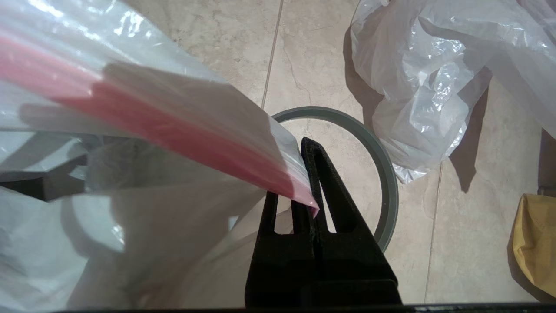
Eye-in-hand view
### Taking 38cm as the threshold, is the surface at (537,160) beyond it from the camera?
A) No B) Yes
B)

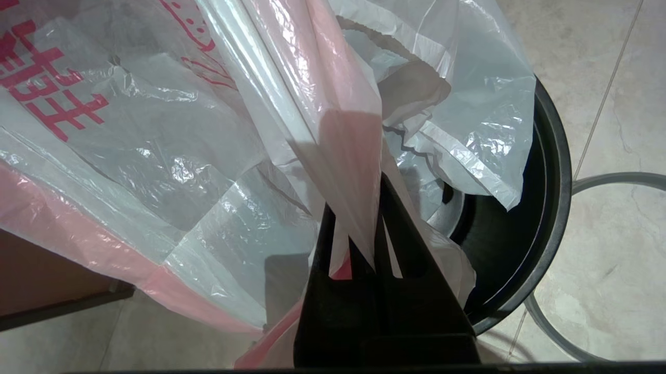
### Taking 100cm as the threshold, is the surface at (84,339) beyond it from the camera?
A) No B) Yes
A)

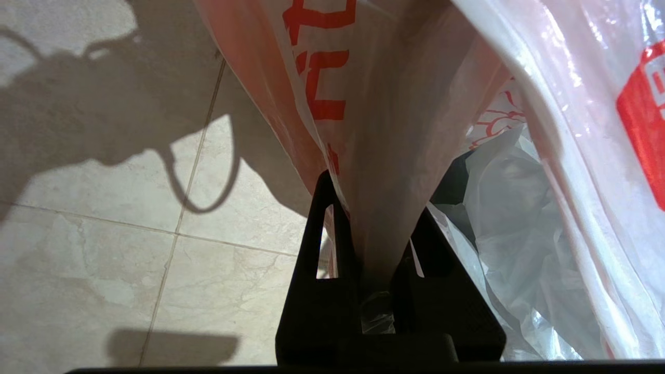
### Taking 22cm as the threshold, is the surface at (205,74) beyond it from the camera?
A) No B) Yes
B)

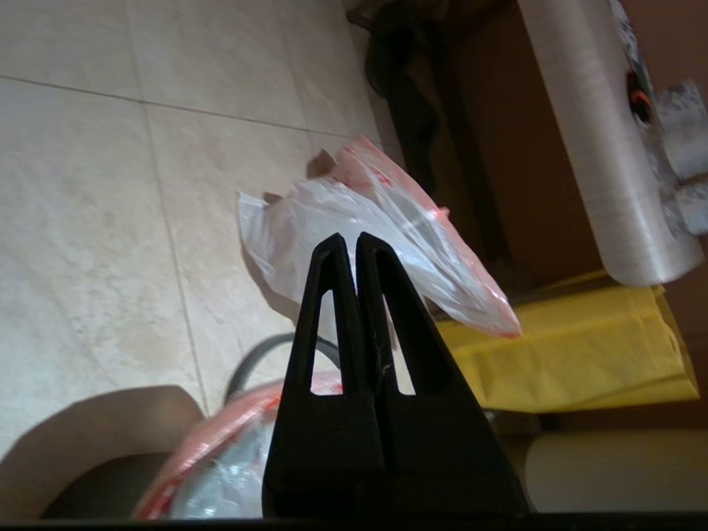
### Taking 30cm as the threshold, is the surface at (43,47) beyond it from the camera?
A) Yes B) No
A)

